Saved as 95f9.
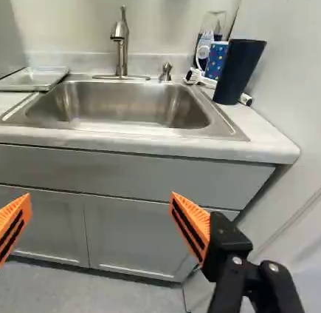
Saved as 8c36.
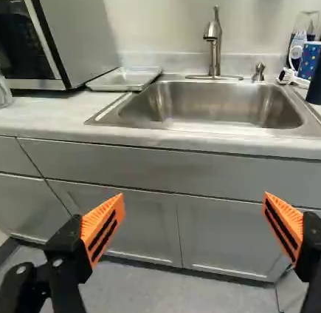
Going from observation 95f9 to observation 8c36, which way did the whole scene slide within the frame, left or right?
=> Right
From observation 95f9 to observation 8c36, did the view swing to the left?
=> Yes
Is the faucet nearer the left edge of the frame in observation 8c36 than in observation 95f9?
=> No
